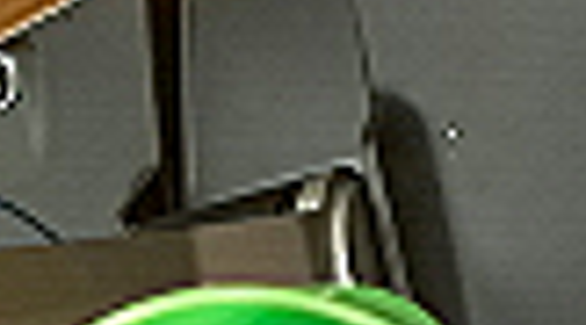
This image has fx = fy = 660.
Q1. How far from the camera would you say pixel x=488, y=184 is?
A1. Maybe 39.9 centimetres.

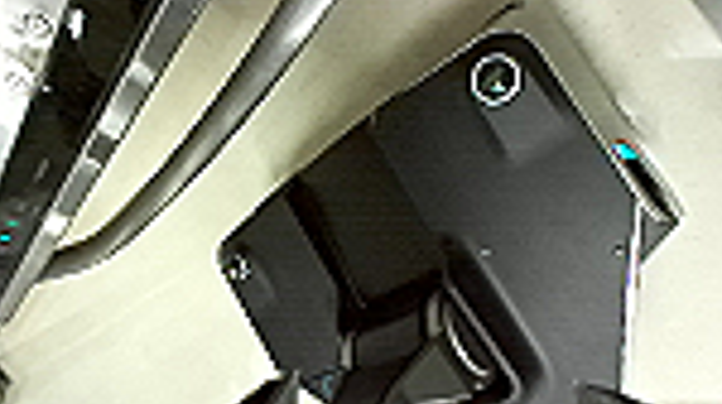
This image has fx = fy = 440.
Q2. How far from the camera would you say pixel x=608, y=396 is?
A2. Maybe 11.0 centimetres.

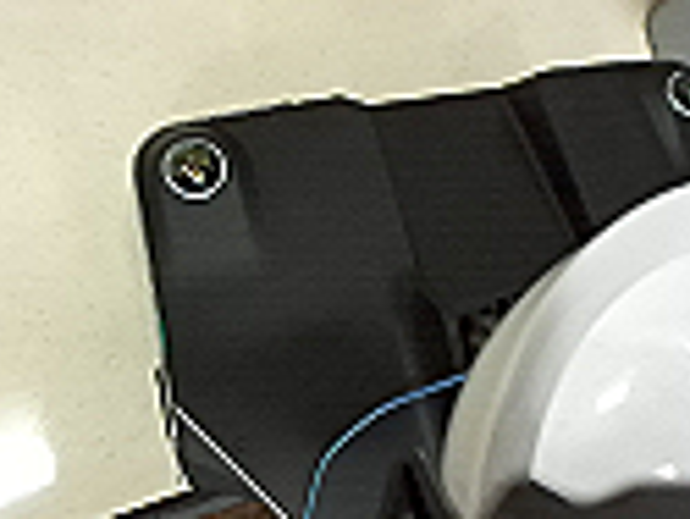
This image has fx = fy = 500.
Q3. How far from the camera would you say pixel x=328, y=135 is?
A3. Maybe 47.3 centimetres.

